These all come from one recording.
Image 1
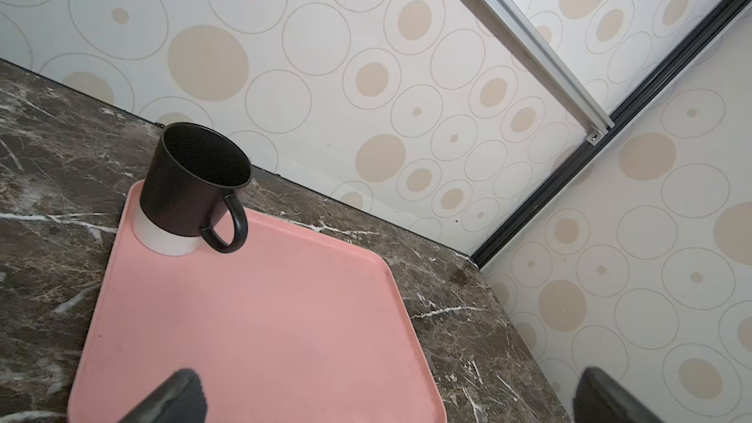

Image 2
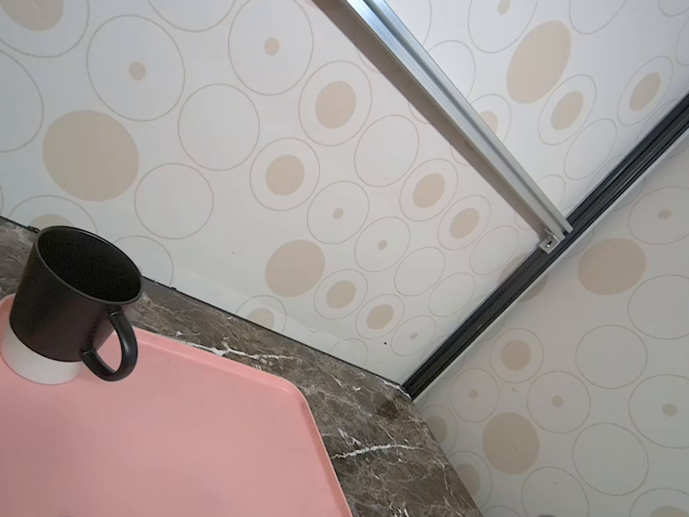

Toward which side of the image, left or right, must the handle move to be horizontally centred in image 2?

Right

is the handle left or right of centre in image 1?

Left

